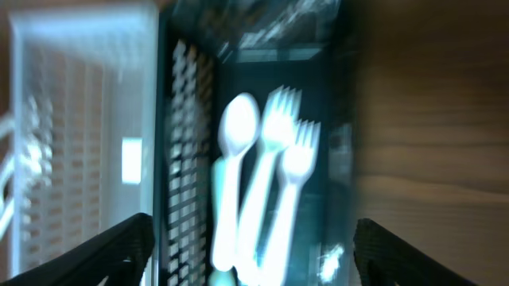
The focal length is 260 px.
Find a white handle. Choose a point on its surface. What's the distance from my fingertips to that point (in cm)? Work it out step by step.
Where the fingertips would meet: pixel (251, 236), depth ~ 9.5 cm
White handle: pixel (276, 255), depth ~ 22.8 cm
Forward = object depth - fingertip depth = 22.8 - 9.5 = 13.3 cm
Right of the fingertips ~ 2.2 cm
Down from the fingertips ~ 6.6 cm
Distance = sqrt(forward**2 + right**2 + down**2) = sqrt(13.3**2 + 2.2**2 + 6.6**2) = 15.0 cm
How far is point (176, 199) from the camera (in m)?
0.193
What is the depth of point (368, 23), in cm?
22.1
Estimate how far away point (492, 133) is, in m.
0.203
